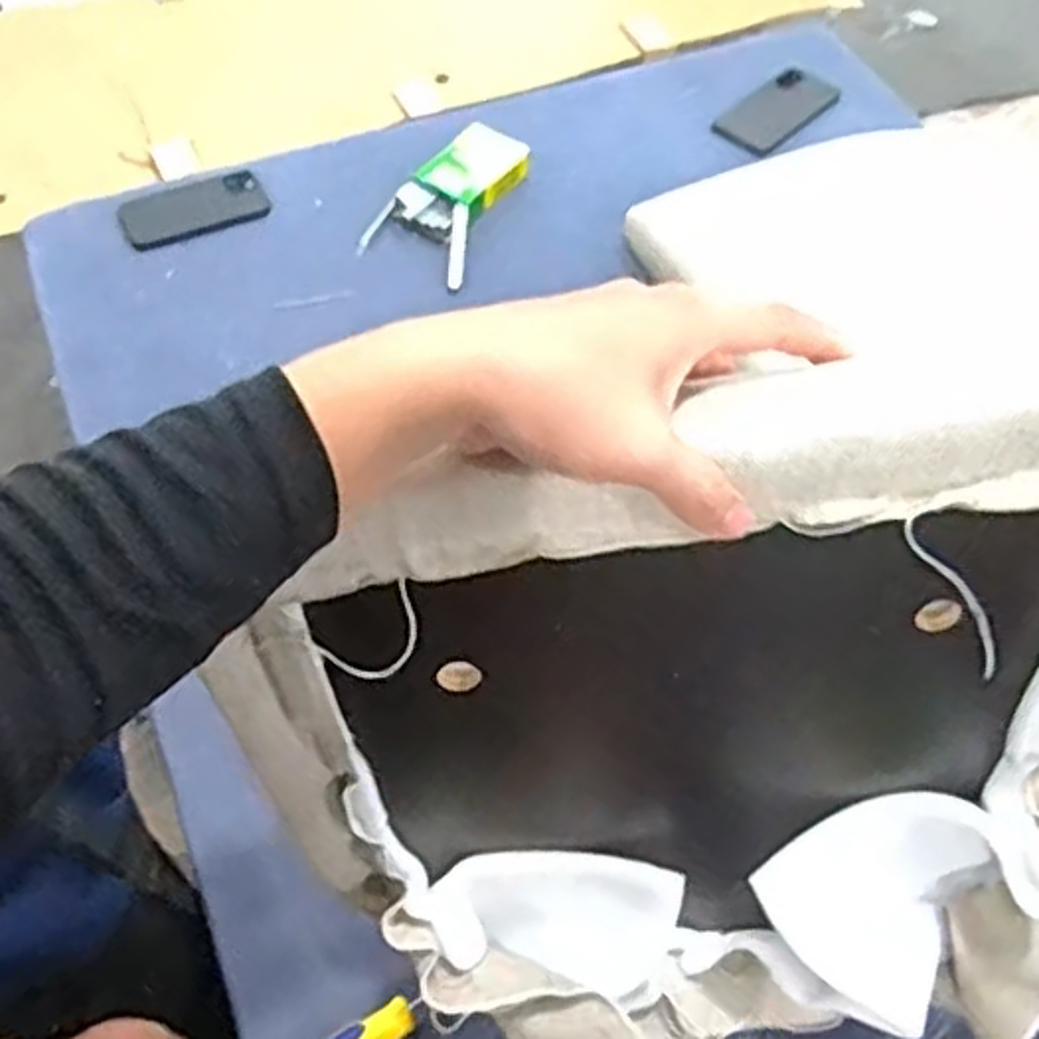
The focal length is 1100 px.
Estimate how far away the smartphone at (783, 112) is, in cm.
129.1
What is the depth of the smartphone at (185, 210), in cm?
115.5
